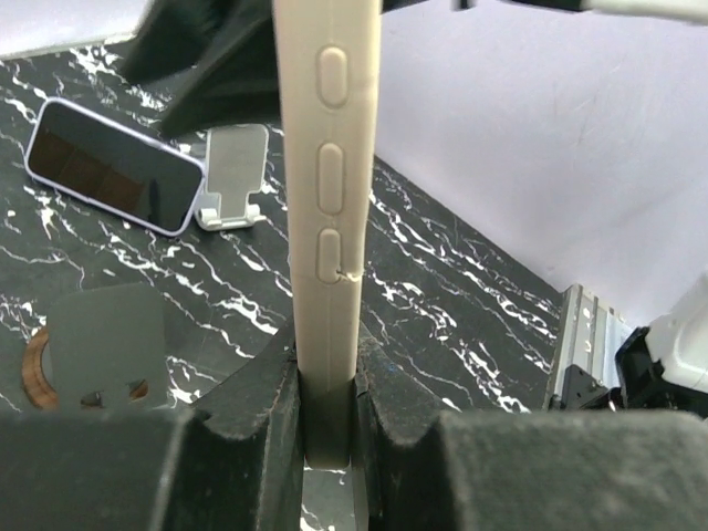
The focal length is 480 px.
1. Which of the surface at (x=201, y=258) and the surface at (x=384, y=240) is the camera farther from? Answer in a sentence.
The surface at (x=384, y=240) is the farther one.
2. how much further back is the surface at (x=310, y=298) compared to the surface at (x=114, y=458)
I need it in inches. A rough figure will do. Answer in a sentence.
It's 2 inches farther away.
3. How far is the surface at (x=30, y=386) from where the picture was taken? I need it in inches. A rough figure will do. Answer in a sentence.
That's 12 inches.
